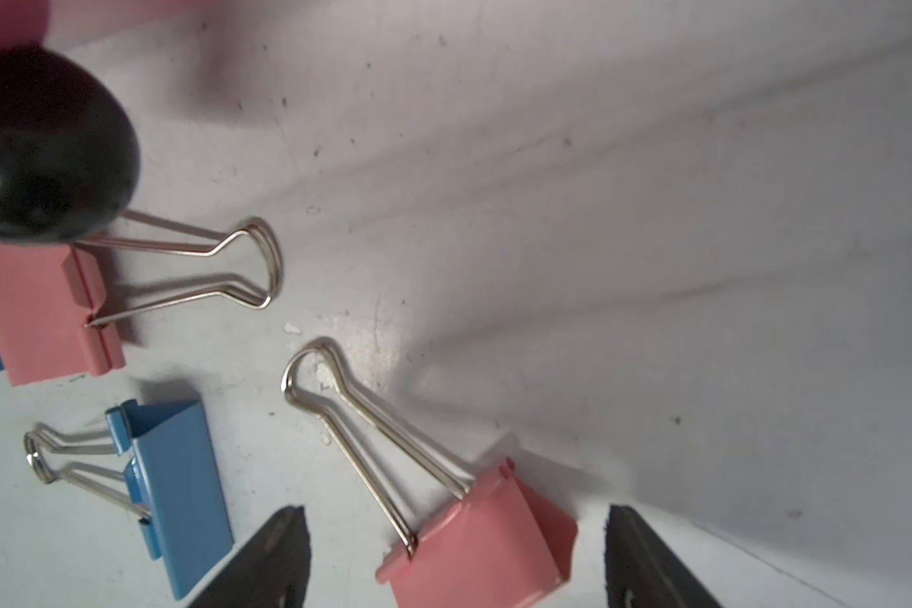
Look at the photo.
Is 3 centimeters more than the distance from the fingertips to the salmon clip at (476, 559)? Write 1 for yes and 0 for no. Answer: 1
